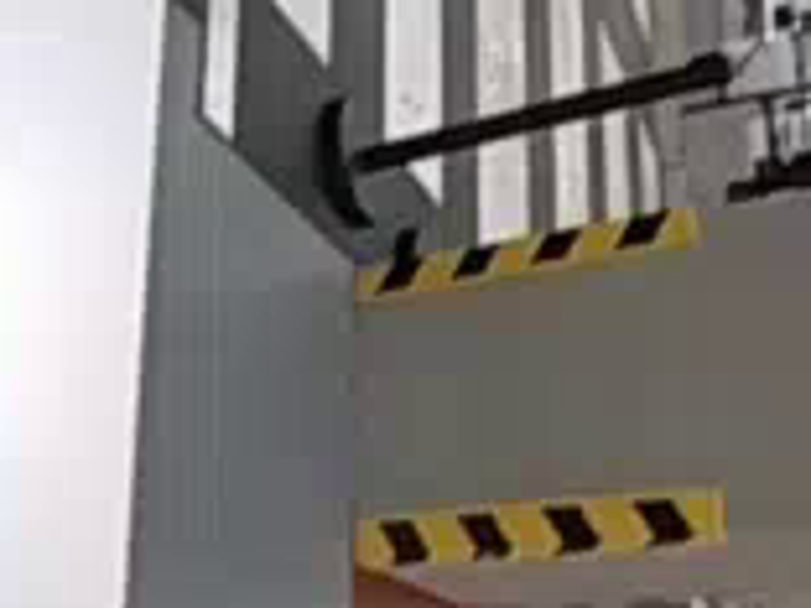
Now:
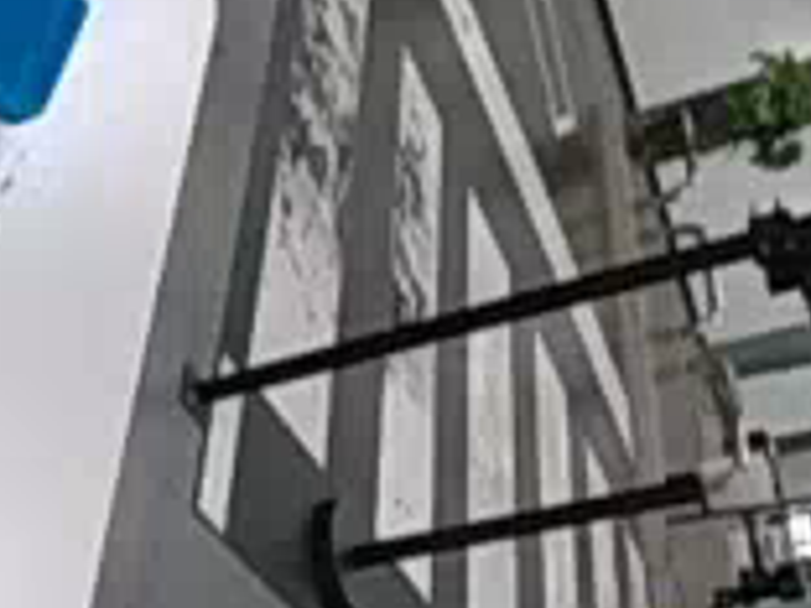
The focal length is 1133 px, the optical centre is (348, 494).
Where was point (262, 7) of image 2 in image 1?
out of view
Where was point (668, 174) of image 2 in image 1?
out of view
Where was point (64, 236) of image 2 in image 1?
out of view
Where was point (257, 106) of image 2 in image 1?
out of view
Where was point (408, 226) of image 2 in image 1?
out of view
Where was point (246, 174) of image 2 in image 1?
out of view
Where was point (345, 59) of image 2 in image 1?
out of view
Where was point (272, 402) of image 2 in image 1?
out of view
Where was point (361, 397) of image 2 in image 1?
out of view
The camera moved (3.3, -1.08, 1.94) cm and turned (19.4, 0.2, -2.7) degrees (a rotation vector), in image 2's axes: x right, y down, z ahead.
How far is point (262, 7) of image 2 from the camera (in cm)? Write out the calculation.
Match in image 1: out of view, so can't triangulate
Depth ≈ 308.3 cm
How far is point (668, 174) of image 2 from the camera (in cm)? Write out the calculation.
Match in image 1: out of view, so can't triangulate
Depth ≈ 984.9 cm
